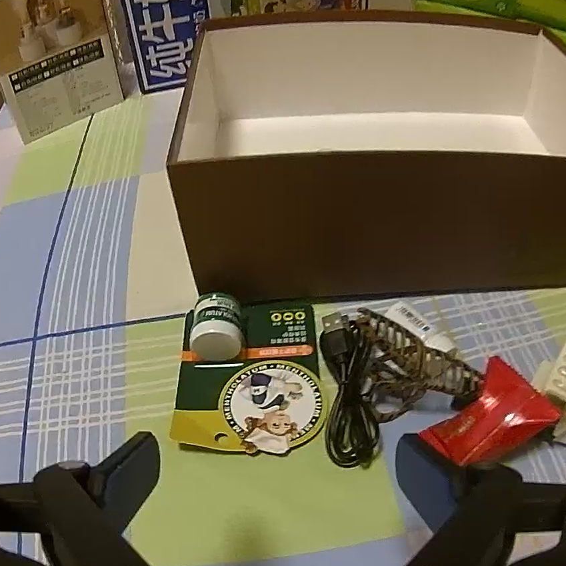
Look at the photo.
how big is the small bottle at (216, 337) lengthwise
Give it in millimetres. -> It comes to about 44 mm.
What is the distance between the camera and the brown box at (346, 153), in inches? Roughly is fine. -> It's roughly 10 in from the lens.
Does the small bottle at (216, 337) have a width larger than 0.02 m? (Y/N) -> Y
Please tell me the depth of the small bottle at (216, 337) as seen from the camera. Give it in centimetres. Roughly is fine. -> About 30 cm.
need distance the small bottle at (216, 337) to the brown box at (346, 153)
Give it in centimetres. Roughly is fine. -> 13 cm or so.
